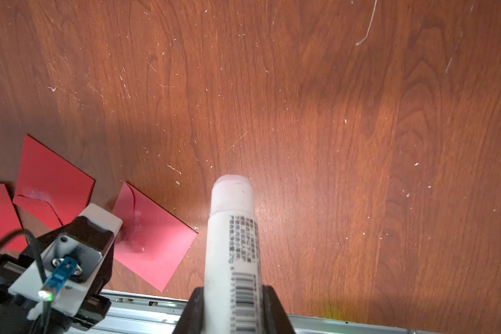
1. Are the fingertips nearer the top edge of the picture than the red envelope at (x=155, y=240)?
no
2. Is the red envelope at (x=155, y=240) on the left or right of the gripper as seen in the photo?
left
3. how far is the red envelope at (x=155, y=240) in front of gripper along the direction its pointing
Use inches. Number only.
5.7
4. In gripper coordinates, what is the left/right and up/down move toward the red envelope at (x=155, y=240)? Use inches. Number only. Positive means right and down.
[-4.1, 3.8]
